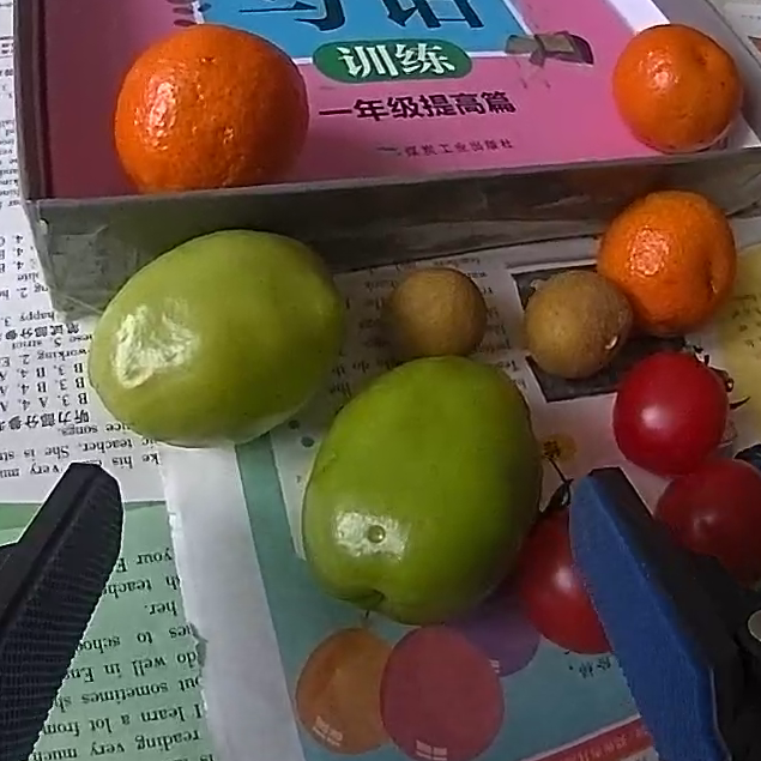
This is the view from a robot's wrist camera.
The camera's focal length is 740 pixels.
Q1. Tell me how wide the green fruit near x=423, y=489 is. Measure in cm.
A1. Around 4 cm.

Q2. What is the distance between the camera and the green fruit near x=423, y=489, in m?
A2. Around 0.12 m.

